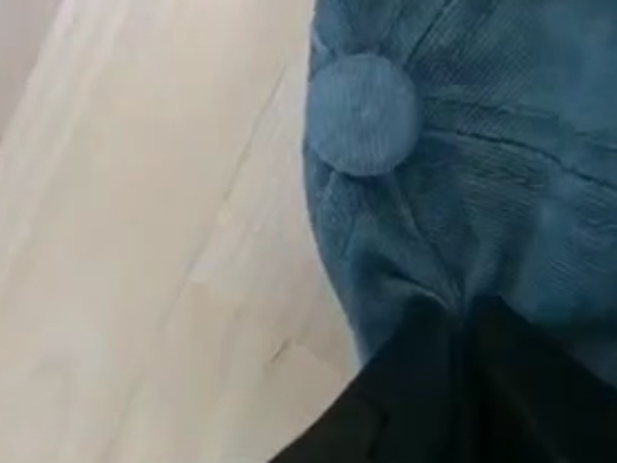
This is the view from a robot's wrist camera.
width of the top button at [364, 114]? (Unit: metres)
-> 0.017 metres
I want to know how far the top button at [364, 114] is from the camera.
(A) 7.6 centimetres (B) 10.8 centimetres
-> (B)
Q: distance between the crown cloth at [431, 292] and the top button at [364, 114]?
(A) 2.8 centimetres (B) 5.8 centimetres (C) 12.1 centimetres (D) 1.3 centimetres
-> (A)
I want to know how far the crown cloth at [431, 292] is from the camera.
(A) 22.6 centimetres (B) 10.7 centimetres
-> (B)
